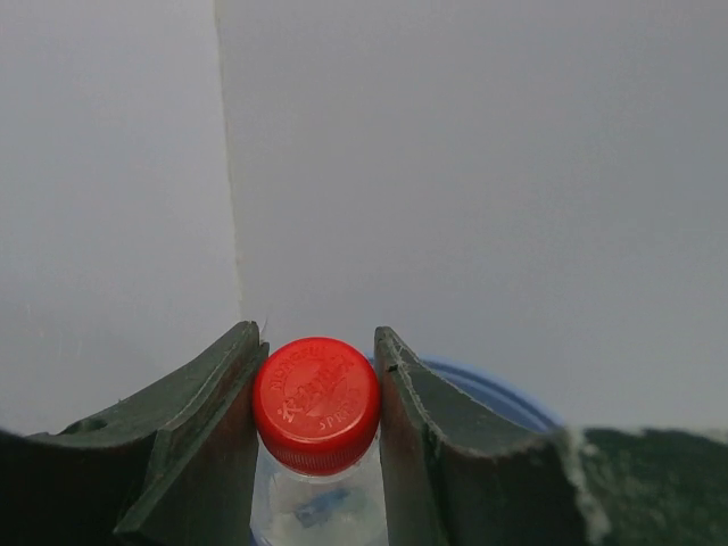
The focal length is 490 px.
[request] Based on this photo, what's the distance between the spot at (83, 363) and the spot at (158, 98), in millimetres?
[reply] 190
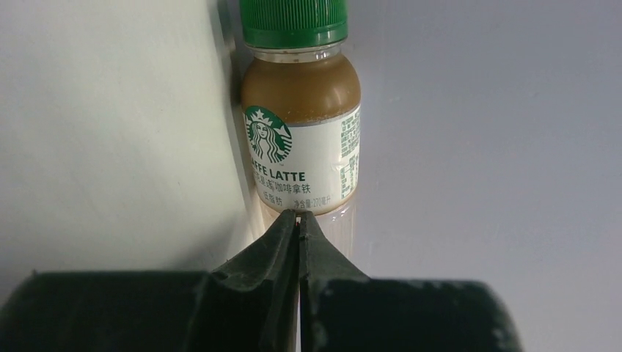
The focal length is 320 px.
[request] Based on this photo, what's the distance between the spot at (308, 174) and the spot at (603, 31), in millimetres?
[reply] 135
